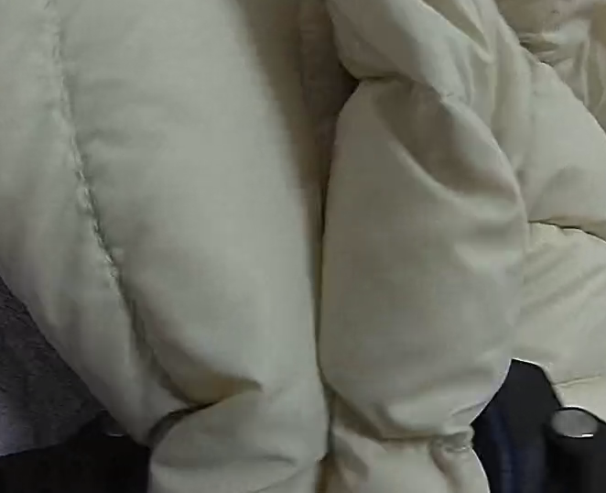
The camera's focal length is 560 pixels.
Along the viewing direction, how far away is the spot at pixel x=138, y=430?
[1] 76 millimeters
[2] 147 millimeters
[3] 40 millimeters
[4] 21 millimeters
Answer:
1
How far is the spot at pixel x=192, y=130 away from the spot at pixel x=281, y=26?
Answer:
24 millimeters
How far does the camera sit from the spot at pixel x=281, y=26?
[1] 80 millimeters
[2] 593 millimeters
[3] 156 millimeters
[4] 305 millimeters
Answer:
1
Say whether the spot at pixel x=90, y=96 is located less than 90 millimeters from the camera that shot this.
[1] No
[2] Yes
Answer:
2
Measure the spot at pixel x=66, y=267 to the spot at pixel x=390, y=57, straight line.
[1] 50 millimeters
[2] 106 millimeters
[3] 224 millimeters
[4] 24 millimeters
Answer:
1
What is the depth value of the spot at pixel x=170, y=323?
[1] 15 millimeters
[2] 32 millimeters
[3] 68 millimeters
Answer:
3
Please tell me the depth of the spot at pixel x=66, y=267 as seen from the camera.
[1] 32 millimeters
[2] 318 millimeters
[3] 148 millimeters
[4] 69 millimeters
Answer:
4
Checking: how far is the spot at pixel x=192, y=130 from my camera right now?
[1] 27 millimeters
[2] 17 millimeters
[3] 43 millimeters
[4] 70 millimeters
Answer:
4
